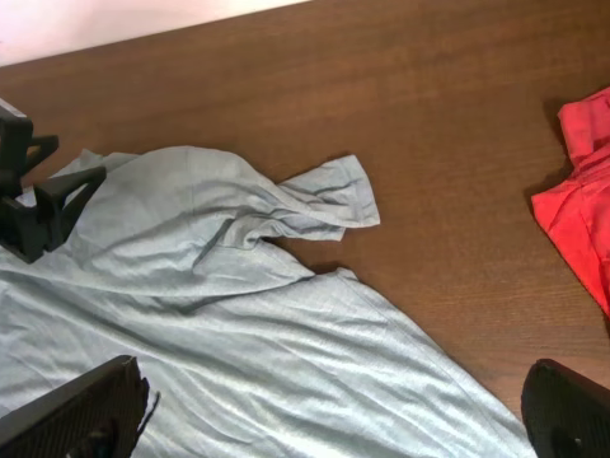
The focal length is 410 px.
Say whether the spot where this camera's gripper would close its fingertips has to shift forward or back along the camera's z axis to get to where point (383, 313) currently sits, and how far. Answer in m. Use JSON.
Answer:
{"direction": "forward", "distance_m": 0.279}

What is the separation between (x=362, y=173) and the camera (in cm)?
40.6

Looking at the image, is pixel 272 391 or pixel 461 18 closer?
pixel 272 391

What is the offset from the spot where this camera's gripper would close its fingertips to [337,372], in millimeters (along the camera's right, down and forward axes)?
(23, 94, 276)

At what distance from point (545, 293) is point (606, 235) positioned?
7.2 centimetres

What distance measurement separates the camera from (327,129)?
1.413ft

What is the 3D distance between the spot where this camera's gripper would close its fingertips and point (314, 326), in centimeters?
29.5

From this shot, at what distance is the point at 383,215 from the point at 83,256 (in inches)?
12.30

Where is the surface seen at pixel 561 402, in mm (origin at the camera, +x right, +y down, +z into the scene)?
(51, 34, 78)

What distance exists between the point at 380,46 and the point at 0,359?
51.6 cm

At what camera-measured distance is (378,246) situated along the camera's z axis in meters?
0.391

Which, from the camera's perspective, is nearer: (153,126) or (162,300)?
(162,300)

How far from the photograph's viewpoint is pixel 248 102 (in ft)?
1.500

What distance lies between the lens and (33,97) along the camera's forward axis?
0.520 metres

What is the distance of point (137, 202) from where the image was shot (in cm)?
44.8

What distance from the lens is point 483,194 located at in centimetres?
38.1

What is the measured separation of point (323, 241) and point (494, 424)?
0.218 m

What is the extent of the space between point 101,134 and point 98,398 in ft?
1.547

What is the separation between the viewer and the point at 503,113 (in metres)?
0.396

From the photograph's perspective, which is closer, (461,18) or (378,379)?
(378,379)

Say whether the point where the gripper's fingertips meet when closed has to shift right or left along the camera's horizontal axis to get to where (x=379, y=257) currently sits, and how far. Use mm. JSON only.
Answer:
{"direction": "right", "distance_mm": 65}

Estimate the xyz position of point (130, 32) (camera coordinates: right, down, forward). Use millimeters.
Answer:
(-207, -234, 501)

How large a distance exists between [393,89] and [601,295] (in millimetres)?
276

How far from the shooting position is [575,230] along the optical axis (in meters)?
0.348

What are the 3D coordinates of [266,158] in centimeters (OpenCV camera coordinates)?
(-4.0, -7.4, 43.7)

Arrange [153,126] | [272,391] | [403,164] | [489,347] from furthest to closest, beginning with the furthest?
[153,126] → [403,164] → [272,391] → [489,347]

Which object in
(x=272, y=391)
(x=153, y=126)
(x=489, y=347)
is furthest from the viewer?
(x=153, y=126)
